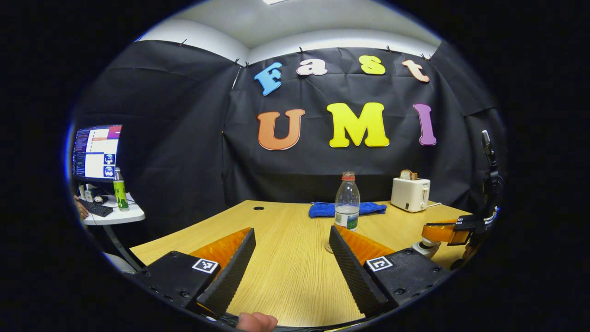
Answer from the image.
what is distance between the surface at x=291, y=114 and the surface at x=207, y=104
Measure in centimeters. 55.0 centimetres.
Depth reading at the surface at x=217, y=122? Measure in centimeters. 81.4 centimetres.
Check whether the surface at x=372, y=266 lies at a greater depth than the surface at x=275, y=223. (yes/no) No.
